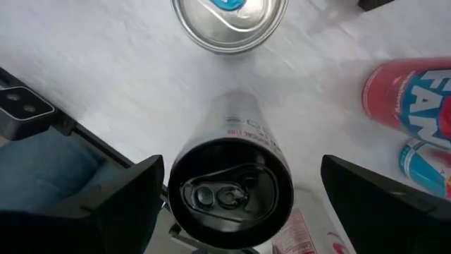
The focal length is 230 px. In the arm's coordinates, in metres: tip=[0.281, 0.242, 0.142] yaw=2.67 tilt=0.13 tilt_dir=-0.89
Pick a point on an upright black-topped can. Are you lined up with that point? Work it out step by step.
Upright black-topped can: at (229, 187)
Where the gripper would land: (247, 165)
Error right in the picture ≈ -0.006 m
Error up in the picture ≈ -0.003 m
Picture right, in the arm's axes = (cos(yaw), sin(yaw)) = (cos(2.67), sin(2.67)) = (-0.891, 0.454)
Picture up, in the arm's axes = (-sin(yaw), cos(yaw)) = (-0.454, -0.891)
Move = error right × picture right + error up × picture up = -0.006 × (-0.891, 0.454) + (-0.003) × (-0.454, -0.891) = (0.007, 0.000) m
New position = tip + move = (0.281, 0.242) + (0.007, 0.000) = (0.288, 0.242) m
Distance to move = √(0.007² + 0.000²) = 0.007 m
Lined up (within 0.02 m)? 0.007 < 0.02, so yes
